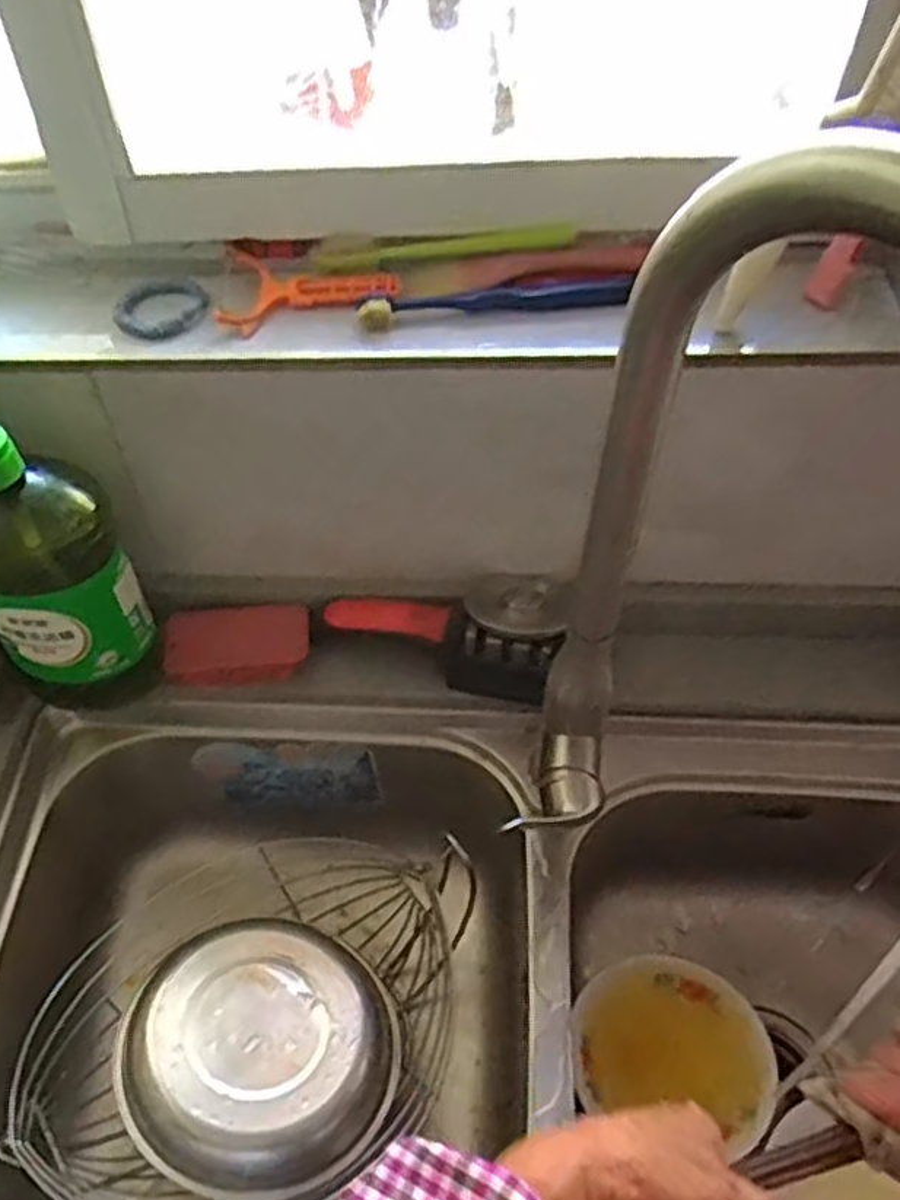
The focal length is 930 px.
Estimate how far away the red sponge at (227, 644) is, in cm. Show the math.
Edge pixels: (162, 649), (310, 641)
Physical span ≈ 11.6 cm
Span in pixels = √((310 - 162)² + (649 - 641)²) = 148 px
Distance from the camera = focal length × physical span / span in pixels = 930 × 11.6 / 148 = 72.9 cm
